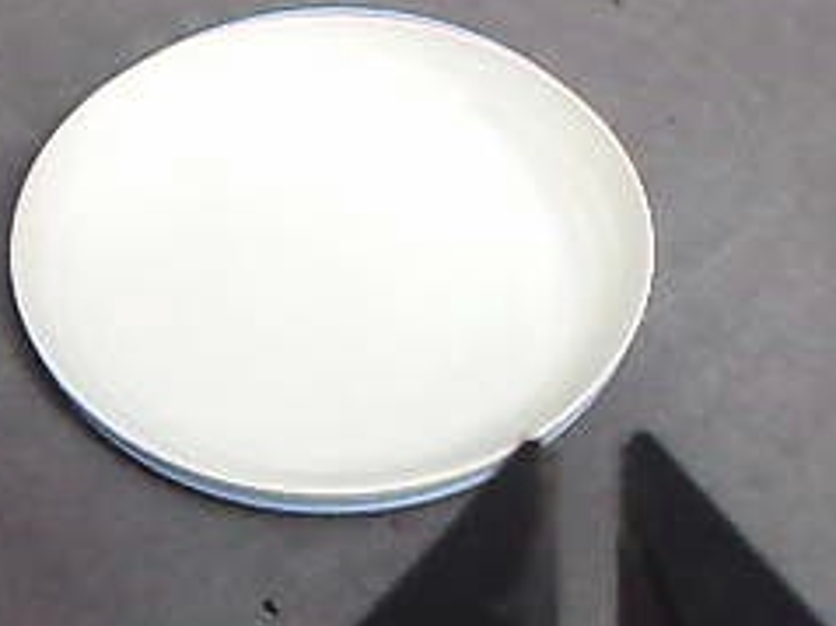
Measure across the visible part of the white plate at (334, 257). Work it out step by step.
Real size ≈ 20.3 cm
Edges: (82, 409), (584, 103)
Size in pixels = sqrt((584 - 82)^2 + (409 - 103)^2) = 588 px
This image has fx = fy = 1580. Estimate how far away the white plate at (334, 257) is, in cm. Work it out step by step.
Depth = focal length * real size / size in pixels = 1580 * 20.3 / 588 = 54.5 cm
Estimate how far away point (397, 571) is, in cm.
47.1
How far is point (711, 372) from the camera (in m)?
0.53
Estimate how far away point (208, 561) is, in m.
0.47
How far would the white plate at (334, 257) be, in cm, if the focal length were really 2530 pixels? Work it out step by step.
Depth = focal length * real size / size in pixels = 2530 * 20.3 / 588 = 87.3 cm
